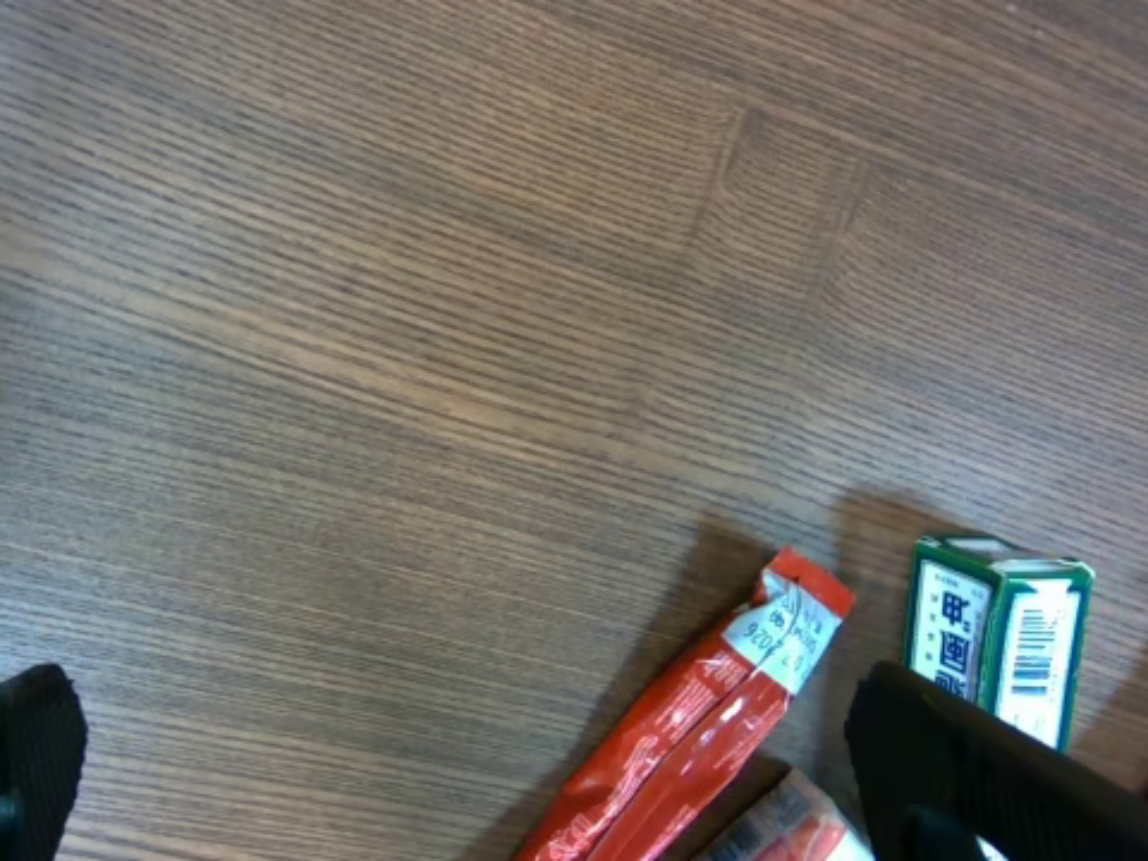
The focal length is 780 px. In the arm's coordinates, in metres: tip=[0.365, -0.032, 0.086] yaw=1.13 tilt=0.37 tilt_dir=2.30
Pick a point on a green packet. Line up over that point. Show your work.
Green packet: pixel (998, 596)
Spot straight below the gripper: (409, 521)
Gap right in the image ≈ 0.140 m
Gap up in the image ≈ -0.015 m
Image right, in the arm's axes = (cos(yaw), sin(yaw)) = (cos(1.13), sin(1.13)) = (0.427, 0.904)
Image up, in the arm's axes = (-sin(yaw), cos(yaw)) = (-0.904, 0.427)
Move = gap right · image right + gap up · image up = 0.140 · (0.427, 0.904) + (-0.015) · (-0.904, 0.427) = (0.073, 0.120) m
Target = tip + move = (0.365, -0.032) + (0.073, 0.120) = (0.438, 0.088) m
Length of the move = √(0.073² + 0.120²) = 0.140 m
Lined up to begin with (within 0.02 m)? 0.140 ≥ 0.02, so no
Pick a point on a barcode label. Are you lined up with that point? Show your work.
Barcode label: pixel (1046, 611)
Spot straight below the gripper: (409, 521)
Gap right in the image ≈ 0.152 m
Gap up in the image ≈ -0.019 m
Image right, in the arm's axes = (cos(yaw), sin(yaw)) = (cos(1.13), sin(1.13)) = (0.427, 0.904)
Image up, in the arm's axes = (-sin(yaw), cos(yaw)) = (-0.904, 0.427)
Move = gap right · image right + gap up · image up = 0.152 · (0.427, 0.904) + (-0.019) · (-0.904, 0.427) = (0.082, 0.129) m
Target = tip + move = (0.365, -0.032) + (0.082, 0.129) = (0.447, 0.097) m
Length of the move = √(0.082² + 0.129²) = 0.153 m
Lined up (within 0.02 m)? 0.153 ≥ 0.02, so no
